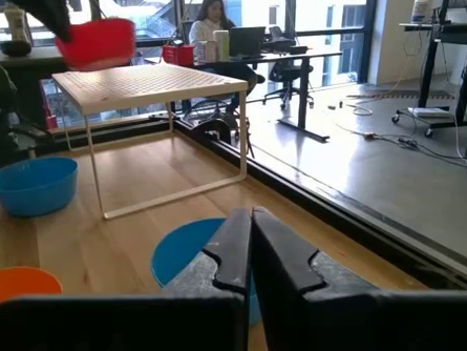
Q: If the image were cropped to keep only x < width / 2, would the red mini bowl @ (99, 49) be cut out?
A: no
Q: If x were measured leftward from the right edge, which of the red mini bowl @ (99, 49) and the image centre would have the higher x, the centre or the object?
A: the object
